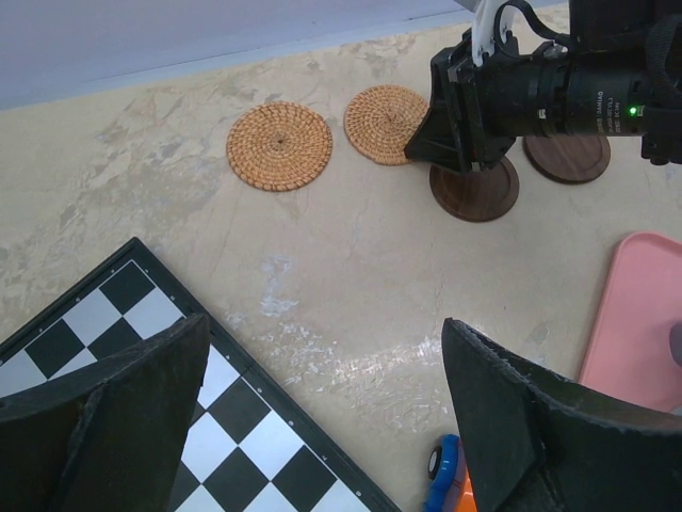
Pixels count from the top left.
The depth of point [44, 160] is 16.4 inches.
The estimated distance from point [106, 466] to point [114, 74] is 20.1 inches.
Along the camera's viewing axis, point [505, 205] is 15.9 inches out.
Point [44, 160] and point [247, 422] are 13.3 inches apart.
The distance of point [59, 36] from point [505, 205] is about 19.1 inches.
Measured from the camera, the closer of point [59, 36] and point [247, 422] is point [247, 422].
Along the camera's viewing axis, point [114, 74] is 18.4 inches out.
